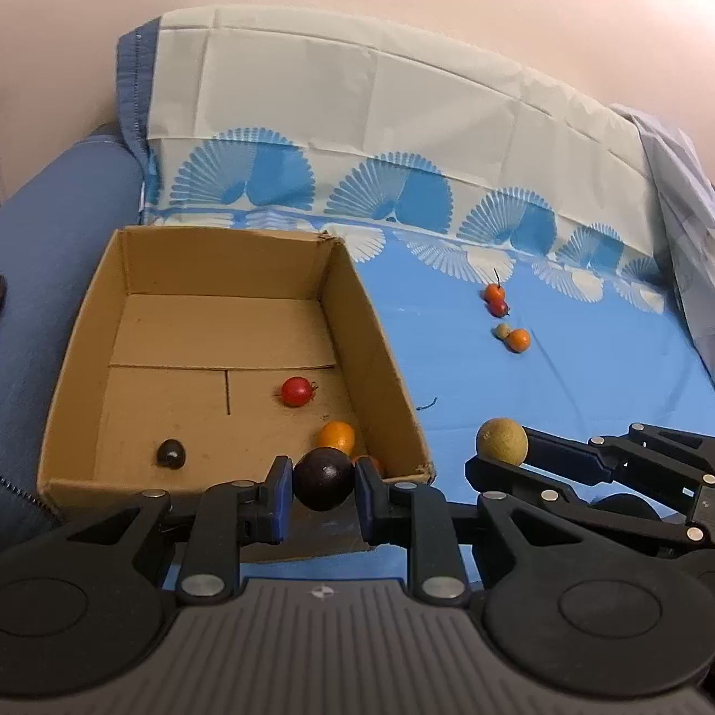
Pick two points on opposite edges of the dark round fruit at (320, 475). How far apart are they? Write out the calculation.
Physical span ≈ 2.1 cm
Edge pixels: (302, 457), (344, 499)
Apparent span = √((344 - 302)² + (499 - 457)²) = 59 px
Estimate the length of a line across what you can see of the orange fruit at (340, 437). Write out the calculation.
Physical span ≈ 3.3 cm
Edge pixels: (320, 431), (354, 441)
Apparent span = √((354 - 320)² + (441 - 431)²) = 35 px
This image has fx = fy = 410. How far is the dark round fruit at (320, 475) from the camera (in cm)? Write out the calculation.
Depth = focal length · physical span / apparent span = 410 · 2.1 / 59 = 14.6 cm
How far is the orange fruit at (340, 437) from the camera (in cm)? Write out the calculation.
Depth = focal length · physical span / apparent span = 410 · 3.3 / 35 = 38.7 cm
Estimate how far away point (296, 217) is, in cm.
73.3
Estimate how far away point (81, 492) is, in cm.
21.8
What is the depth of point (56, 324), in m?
0.329
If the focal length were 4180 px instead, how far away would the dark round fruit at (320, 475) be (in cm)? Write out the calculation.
Depth = focal length · physical span / apparent span = 4180 · 2.1 / 59 = 148.8 cm
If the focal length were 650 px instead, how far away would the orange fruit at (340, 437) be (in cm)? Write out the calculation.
Depth = focal length · physical span / apparent span = 650 · 3.3 / 35 = 61.3 cm
